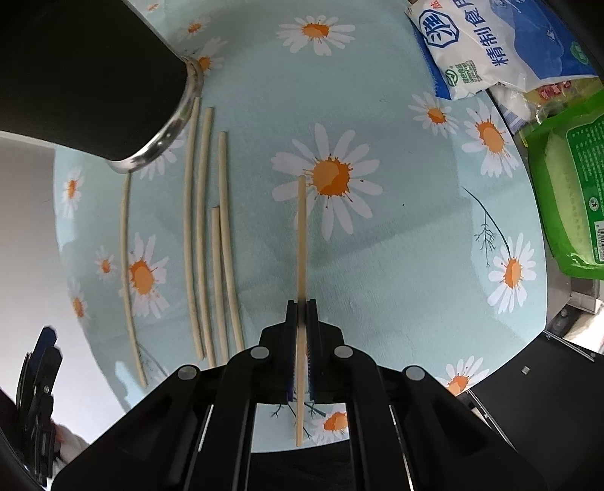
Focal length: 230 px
1. Give me the range from the camera to the surface at (399,87).
Estimated at 0.121 metres.
2. What's the depth to the surface at (389,260)?
0.131 metres.
3. Tell me how far into the scene the surface at (452,325) sits, measured from the camera.
The depth is 0.129 metres.
4. Depth reading at the surface at (400,388)?
0.063 metres, roughly.
5. delta depth the surface at (267,169) vs the surface at (258,383)?
0.066 metres, approximately.
6. Distance of the surface at (389,260) relative to the surface at (452,325)?
My estimate is 0.069 metres.
7. Depth to the surface at (325,67), please.
Roughly 0.125 metres.
